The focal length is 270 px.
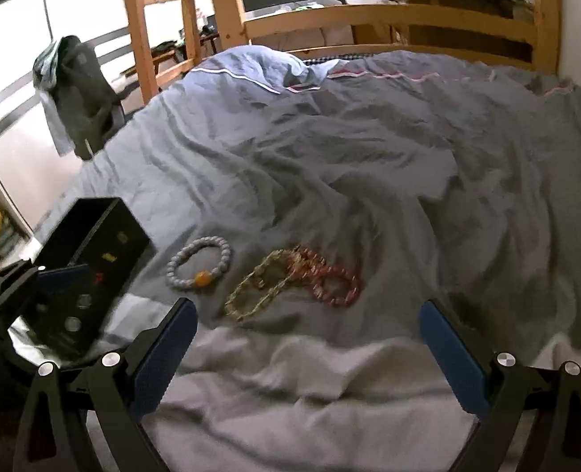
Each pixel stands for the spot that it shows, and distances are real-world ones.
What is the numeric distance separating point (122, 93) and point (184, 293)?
1463 mm

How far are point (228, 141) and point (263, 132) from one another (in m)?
0.05

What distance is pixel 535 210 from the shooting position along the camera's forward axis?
0.600 ft

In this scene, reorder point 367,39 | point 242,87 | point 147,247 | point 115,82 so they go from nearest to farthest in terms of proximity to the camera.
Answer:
point 147,247 < point 242,87 < point 367,39 < point 115,82

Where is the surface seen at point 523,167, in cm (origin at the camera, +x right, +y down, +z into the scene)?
(26.5, -7.7, 22.3)

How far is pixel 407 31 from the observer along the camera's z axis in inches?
26.07

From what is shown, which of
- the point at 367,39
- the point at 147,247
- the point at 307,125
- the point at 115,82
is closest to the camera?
the point at 147,247

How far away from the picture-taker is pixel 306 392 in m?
0.16

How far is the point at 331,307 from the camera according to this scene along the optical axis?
20.0 cm

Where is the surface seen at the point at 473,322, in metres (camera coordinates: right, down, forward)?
(0.117, 0.057, 0.143)

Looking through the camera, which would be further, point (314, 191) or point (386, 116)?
point (386, 116)

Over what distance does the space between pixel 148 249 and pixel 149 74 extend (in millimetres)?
621

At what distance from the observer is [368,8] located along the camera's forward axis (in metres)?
0.59

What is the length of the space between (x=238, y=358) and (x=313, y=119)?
1.028 ft

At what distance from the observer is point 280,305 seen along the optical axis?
0.695 feet

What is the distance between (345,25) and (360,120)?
0.57 meters

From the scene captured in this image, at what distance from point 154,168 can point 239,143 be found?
0.457 feet

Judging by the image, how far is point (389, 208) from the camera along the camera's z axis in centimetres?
21.2

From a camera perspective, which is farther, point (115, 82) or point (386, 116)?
point (115, 82)

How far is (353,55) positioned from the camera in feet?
2.28

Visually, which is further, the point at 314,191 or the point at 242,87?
the point at 242,87

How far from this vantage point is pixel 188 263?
0.847 ft

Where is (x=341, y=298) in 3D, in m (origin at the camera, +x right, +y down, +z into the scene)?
(0.039, 0.048, 0.205)
